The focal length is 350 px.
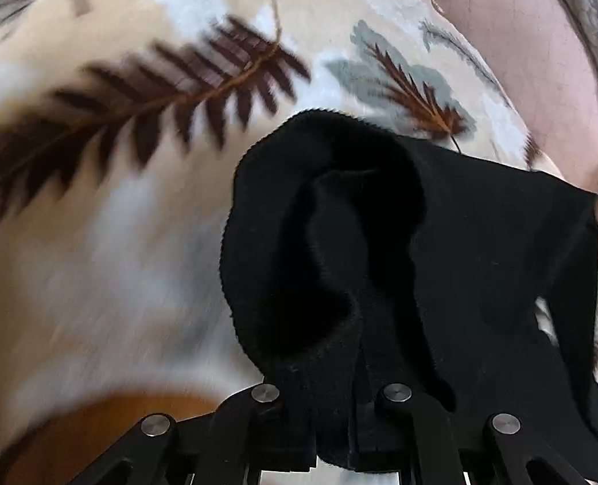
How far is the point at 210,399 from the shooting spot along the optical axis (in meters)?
0.118

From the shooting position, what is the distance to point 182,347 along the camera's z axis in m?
0.117

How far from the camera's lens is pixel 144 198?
12.0 centimetres

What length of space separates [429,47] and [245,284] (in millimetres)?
311

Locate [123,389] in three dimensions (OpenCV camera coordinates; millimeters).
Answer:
(-60, 49, 101)

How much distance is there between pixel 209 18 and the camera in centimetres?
14.5

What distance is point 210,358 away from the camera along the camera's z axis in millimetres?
122

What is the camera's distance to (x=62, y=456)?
8.1 cm

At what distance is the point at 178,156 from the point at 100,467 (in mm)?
111

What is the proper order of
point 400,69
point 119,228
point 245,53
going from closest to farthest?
point 119,228 → point 245,53 → point 400,69

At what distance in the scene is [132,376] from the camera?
10.4 cm

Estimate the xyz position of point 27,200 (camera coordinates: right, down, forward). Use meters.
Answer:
(-0.089, -0.013, 0.090)

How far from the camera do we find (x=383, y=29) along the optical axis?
255mm

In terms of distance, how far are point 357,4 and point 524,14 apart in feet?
1.119

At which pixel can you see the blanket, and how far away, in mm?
(101, 223), 109 mm

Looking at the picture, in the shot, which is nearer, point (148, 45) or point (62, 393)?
point (62, 393)

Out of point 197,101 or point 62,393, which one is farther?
point 197,101
